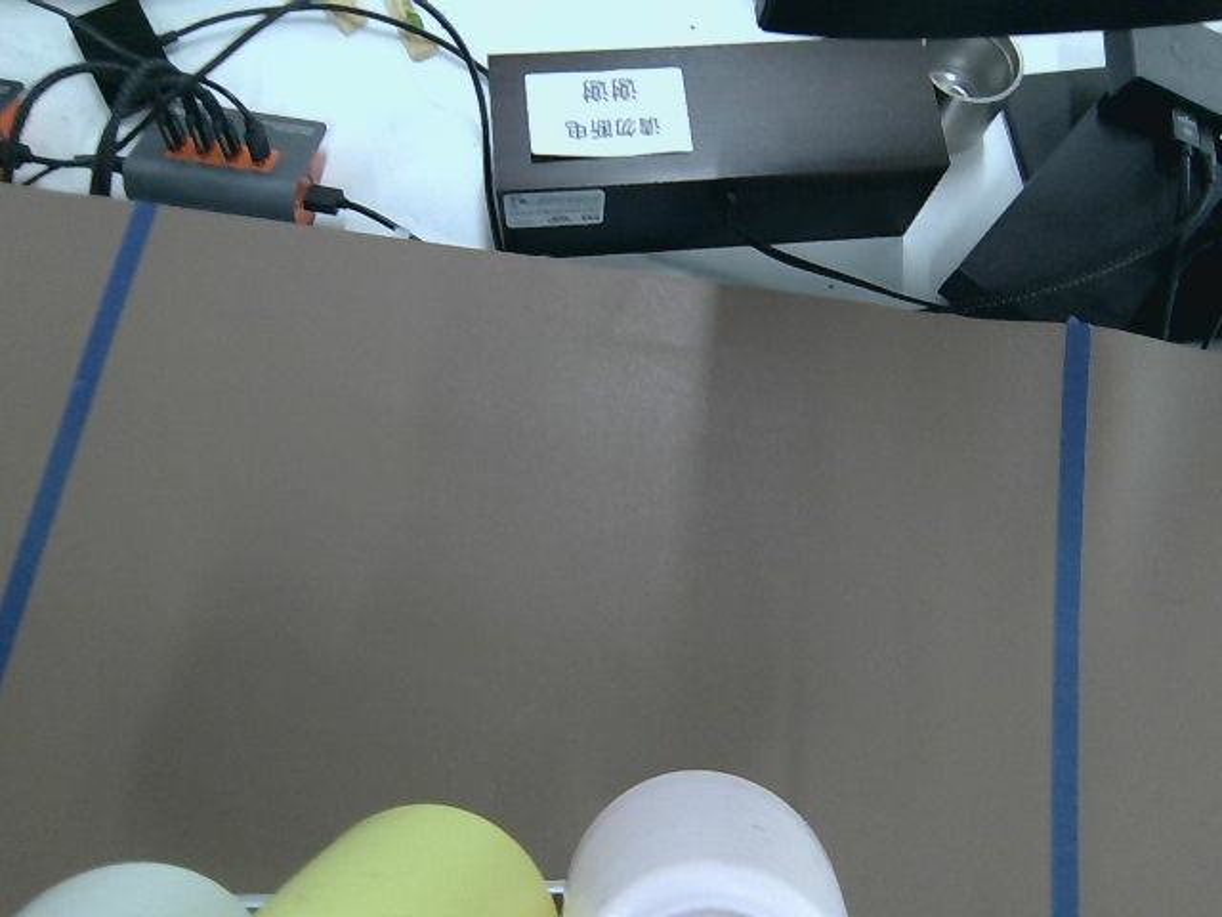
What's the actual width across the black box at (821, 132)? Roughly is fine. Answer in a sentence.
To grasp the black box at (821, 132), the gripper must open about 0.10 m.
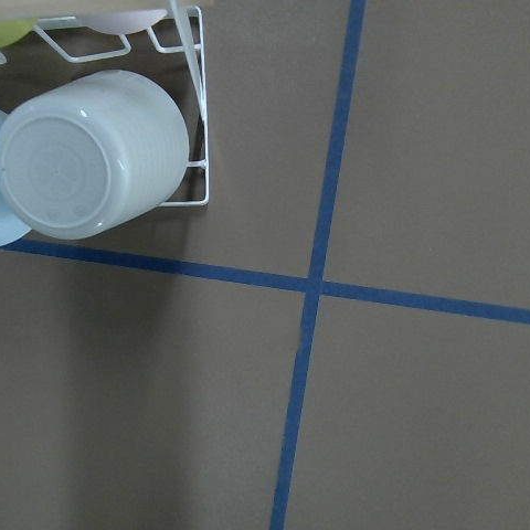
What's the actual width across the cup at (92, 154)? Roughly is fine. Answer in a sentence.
To grasp the cup at (92, 154), the gripper must open about 0.06 m.
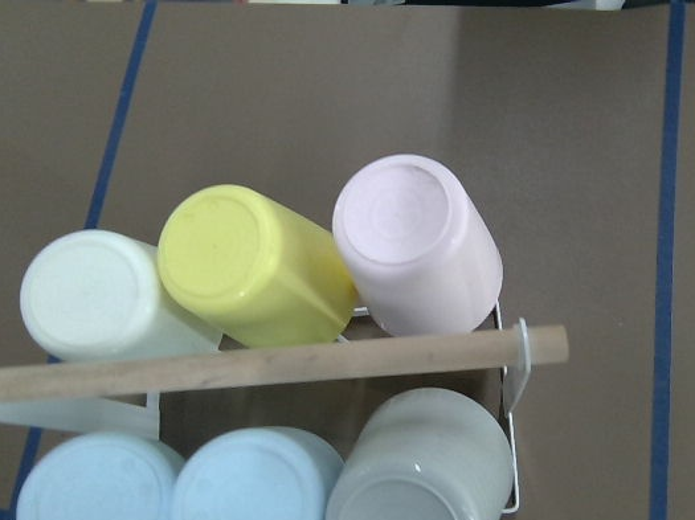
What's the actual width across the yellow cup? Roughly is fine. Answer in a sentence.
To grasp the yellow cup, the gripper must open about 0.06 m.
